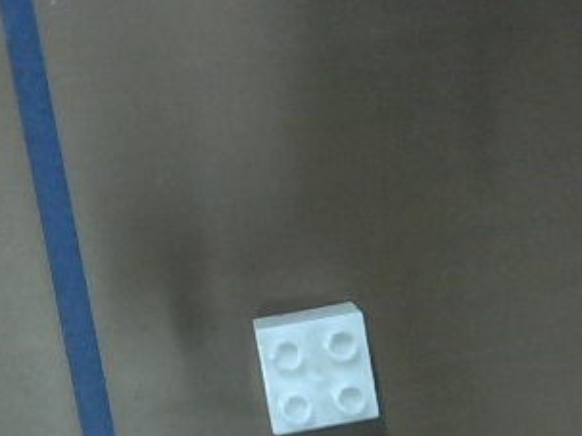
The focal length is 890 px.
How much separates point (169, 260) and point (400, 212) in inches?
2.88

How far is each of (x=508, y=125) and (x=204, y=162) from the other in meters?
0.094

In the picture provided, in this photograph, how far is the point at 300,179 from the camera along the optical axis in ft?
0.909

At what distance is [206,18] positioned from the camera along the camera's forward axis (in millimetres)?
273

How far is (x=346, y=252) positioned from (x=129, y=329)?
72 mm

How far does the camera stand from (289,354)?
260mm

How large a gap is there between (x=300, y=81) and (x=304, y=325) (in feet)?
0.244

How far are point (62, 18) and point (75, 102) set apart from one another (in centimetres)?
2.5

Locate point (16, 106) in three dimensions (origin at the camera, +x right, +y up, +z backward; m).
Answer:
(-0.083, 0.034, -0.270)

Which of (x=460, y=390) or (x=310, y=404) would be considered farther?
(x=460, y=390)

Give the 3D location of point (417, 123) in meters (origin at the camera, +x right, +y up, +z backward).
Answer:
(0.039, 0.029, -0.278)

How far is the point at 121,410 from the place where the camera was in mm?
277

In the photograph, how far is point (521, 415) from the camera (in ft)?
0.937

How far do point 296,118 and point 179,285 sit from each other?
0.063 meters

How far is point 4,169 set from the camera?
271mm

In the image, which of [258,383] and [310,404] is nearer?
[310,404]

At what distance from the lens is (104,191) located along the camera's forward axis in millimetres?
273

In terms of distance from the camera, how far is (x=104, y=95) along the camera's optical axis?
0.272m

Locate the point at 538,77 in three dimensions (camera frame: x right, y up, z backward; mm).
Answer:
(75, 42, -280)

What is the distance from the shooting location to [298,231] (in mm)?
278
